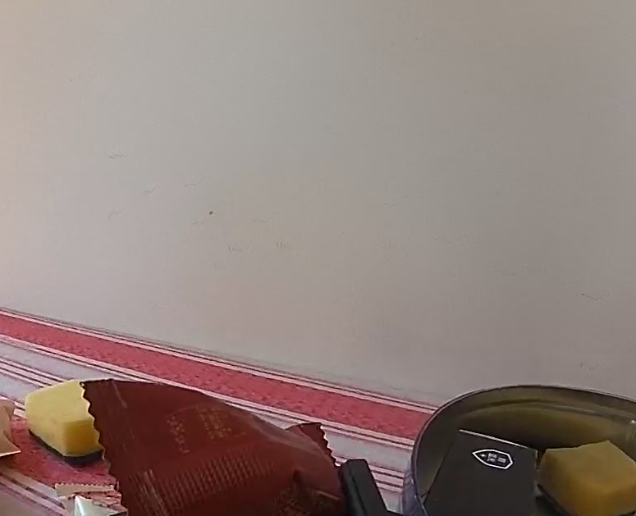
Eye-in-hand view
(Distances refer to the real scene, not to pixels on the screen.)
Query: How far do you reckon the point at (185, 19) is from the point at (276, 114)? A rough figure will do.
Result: distance from the point at (185, 19) to the point at (276, 114) is roughly 139 millimetres
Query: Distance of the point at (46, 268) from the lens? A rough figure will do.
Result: The point at (46, 268) has a depth from the camera of 530 millimetres.
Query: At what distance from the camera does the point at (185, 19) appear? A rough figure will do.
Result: The picture puts the point at (185, 19) at a depth of 444 millimetres.
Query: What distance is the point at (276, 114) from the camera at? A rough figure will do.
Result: The distance from the camera to the point at (276, 114) is 440 millimetres.
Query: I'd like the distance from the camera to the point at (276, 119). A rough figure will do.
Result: The point at (276, 119) has a depth from the camera of 441 millimetres.
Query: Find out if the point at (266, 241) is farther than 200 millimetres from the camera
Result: Yes.
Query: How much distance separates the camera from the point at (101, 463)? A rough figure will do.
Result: Looking through the camera, the point at (101, 463) is about 271 millimetres away.
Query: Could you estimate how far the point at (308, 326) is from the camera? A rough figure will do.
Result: The point at (308, 326) lies at roughly 463 millimetres from the camera.
